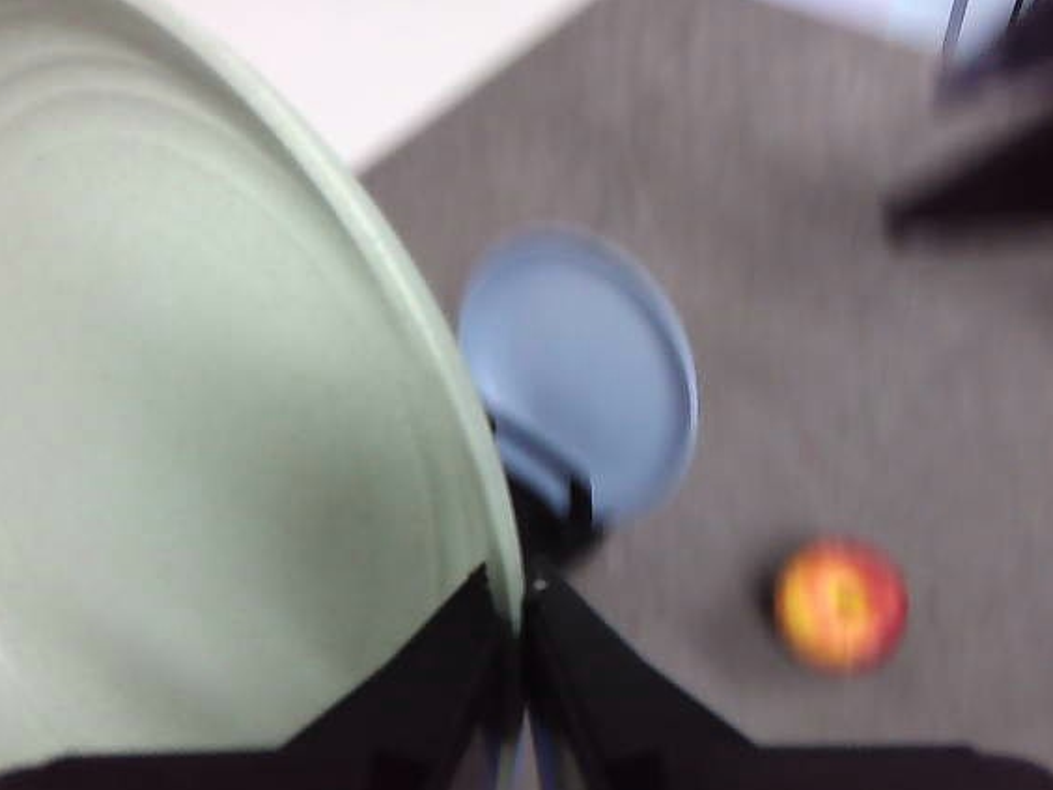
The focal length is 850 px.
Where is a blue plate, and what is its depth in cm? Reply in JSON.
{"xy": [572, 340], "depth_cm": 56.9}
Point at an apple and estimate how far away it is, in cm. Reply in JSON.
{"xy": [839, 591], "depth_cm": 49.3}
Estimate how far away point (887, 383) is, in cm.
62.6
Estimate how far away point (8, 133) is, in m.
0.153
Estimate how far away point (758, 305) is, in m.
0.687
